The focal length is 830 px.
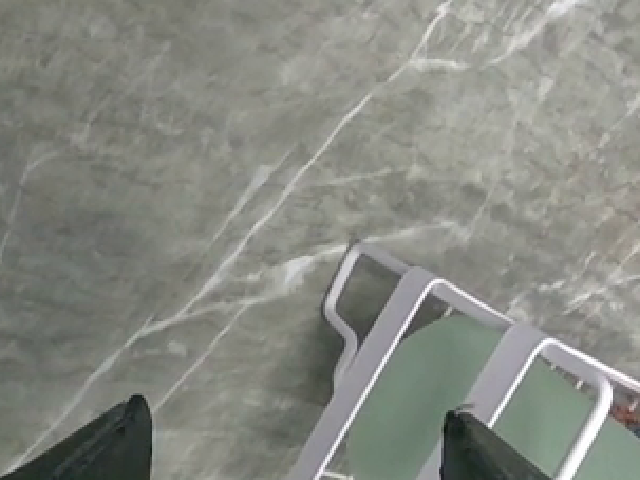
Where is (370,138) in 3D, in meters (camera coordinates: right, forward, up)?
(0.020, 0.333, 0.039)

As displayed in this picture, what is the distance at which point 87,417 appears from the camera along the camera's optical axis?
0.306 m

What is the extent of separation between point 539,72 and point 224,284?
6.62 inches

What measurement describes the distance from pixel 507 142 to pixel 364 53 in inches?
3.56

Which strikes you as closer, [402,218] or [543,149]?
[402,218]

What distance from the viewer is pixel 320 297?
1.133 feet

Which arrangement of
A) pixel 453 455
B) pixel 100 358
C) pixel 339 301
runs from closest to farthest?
pixel 453 455, pixel 100 358, pixel 339 301

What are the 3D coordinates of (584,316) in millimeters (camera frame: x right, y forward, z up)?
(144, 447, -42)

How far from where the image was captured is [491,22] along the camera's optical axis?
34.6 centimetres

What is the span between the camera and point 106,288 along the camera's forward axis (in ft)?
0.964

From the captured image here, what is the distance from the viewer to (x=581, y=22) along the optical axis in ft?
1.222

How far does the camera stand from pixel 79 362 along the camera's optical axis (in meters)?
0.297

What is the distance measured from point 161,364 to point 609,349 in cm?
27.6

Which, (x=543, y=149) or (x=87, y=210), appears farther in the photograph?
(x=543, y=149)

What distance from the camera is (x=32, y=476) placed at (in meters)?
0.104

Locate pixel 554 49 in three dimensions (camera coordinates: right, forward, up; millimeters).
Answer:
(102, 369, 82)

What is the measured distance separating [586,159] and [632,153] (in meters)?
0.034

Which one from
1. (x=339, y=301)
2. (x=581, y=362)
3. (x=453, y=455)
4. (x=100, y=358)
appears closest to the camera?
(x=453, y=455)

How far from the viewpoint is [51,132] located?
0.267 meters

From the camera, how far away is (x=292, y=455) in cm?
36.8

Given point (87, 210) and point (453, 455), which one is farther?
point (87, 210)

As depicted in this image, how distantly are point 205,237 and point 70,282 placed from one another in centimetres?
5.2
